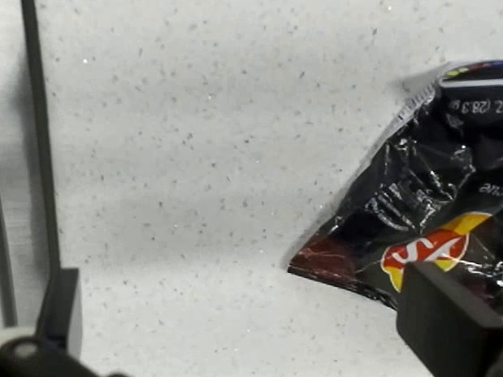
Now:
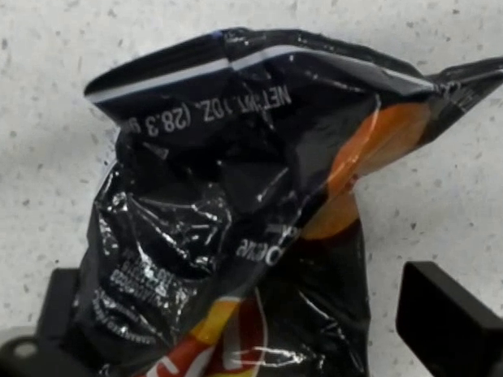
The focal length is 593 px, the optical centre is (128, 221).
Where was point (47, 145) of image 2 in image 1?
[368, 98]
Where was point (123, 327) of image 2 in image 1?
[388, 218]
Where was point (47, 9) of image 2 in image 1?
[407, 17]
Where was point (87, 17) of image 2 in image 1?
[426, 28]
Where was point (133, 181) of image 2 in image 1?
[420, 134]
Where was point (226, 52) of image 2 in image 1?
out of view
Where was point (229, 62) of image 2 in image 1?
out of view
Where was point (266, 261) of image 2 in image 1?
out of view
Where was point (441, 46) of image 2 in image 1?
out of view
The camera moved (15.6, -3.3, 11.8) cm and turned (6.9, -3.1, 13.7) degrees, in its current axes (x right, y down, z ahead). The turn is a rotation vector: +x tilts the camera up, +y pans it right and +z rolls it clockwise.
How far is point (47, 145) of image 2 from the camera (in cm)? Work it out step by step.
In image 1: (368, 98)
Lens distortion: small
With the camera's turn undone = (368, 98) rotated by (-6.9, 3.1, -13.7) degrees = (372, 112)
Disparity in x = 372 - 47 = 325 px
Pixels from centre = 372 - 128 = 244 px
Depth = (focal length × move right - pixels from centre × move ahead) / disparity = (593 × 15.6 - 244 × 11.8) / 325 = (9250.8 - 2879.2) / 325 = 6371.6 / 325 = 19.6 cm
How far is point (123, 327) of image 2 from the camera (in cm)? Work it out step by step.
In image 1: (388, 218)
Lens distortion: small
With the camera's turn undone = (388, 218) rotated by (-6.9, 3.1, -13.7) degrees = (427, 223)
Disparity in x = 427 - 123 = 304 px
Pixels from centre = 427 - 128 = 299 px
Depth = (focal length × move right - pixels from centre × move ahead) / disparity = (593 × 15.6 - 299 × 11.8) / 304 = (9250.8 - 3528.2) / 304 = 5722.6 / 304 = 18.8 cm
